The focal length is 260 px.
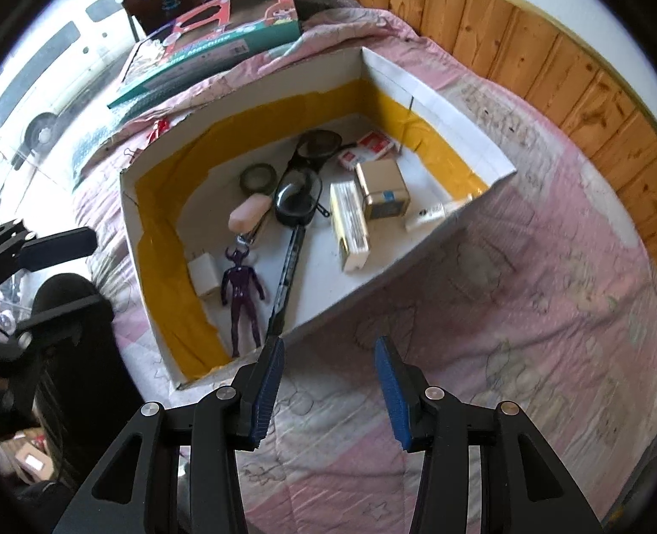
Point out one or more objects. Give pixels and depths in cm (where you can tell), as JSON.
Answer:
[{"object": "pink block", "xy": [248, 213], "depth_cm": 25.8}, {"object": "white charger", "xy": [204, 274], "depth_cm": 26.0}, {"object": "teal toy-washing-machine carton", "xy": [220, 44]}, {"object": "white cardboard box", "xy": [437, 100], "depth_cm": 19.8}]

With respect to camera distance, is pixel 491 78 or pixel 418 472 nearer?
pixel 418 472

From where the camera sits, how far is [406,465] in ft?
0.689

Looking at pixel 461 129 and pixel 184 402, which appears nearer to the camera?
pixel 461 129

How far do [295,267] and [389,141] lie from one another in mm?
202

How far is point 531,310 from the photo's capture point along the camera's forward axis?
248 millimetres

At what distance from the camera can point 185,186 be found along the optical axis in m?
0.274

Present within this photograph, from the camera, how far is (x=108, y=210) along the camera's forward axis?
0.328m

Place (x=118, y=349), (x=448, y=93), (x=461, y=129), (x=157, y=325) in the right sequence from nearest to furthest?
(x=157, y=325), (x=461, y=129), (x=118, y=349), (x=448, y=93)

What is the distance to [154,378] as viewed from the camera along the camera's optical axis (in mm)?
246

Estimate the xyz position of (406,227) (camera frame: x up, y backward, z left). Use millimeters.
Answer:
(45, -285, -88)

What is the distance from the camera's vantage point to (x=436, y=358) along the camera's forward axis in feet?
0.798

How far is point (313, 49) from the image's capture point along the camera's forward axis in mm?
383

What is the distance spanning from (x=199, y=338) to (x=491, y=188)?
0.880 ft

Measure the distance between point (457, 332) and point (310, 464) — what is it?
21.0cm

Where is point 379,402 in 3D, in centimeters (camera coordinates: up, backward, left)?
(-13.5, -23.5, -5.2)

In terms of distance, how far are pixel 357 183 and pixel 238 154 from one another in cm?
15.2

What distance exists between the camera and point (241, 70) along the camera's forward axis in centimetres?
35.8
